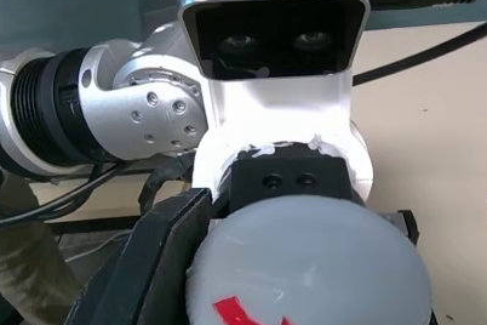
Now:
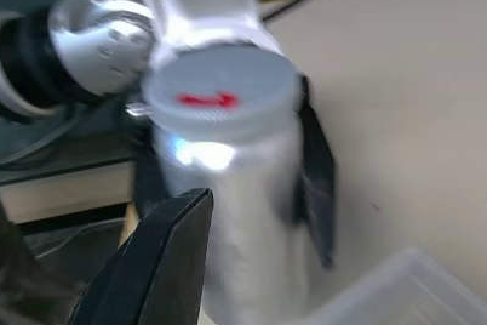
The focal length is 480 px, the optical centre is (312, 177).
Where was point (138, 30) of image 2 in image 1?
[183, 96]
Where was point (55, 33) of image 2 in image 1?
[83, 87]
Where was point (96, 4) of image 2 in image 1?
[139, 56]
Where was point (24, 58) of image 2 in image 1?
[43, 113]
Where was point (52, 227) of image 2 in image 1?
[89, 229]
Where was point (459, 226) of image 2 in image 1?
out of view
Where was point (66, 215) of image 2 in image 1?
[104, 219]
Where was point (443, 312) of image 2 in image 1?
out of view
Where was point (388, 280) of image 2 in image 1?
out of view
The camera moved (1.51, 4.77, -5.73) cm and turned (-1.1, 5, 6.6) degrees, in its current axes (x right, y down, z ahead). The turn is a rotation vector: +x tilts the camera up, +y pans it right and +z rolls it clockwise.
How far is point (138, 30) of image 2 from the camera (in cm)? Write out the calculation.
In image 1: (183, 96)
Lens distortion: small
Corrected for the turn = (183, 96) rotated by (1.1, -5, -6.6) degrees = (127, 102)
Disparity in y = 102 - 30 = 72 px
Pixels from centre = 102 - 177 = -75 px
Depth = (focal length × move down - pixels from centre × move ahead) / disparity = (480 × 4.77 - (-75) × (-5.73)) / 72 = (2289.6 - 429.75) / 72 = 1859.85 / 72 = 25.8 cm
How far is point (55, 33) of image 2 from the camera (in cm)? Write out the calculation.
In image 1: (83, 87)
Lens distortion: small
Corrected for the turn = (83, 87) rotated by (1.1, -5, -6.6) degrees = (18, 104)
Disparity in y = 104 - 33 = 71 px
Pixels from centre = 104 - 177 = -73 px
Depth = (focal length × move down - pixels from centre × move ahead) / disparity = (480 × 4.77 - (-73) × (-5.73)) / 71 = (2289.6 - 418.29) / 71 = 1871.31 / 71 = 26.4 cm
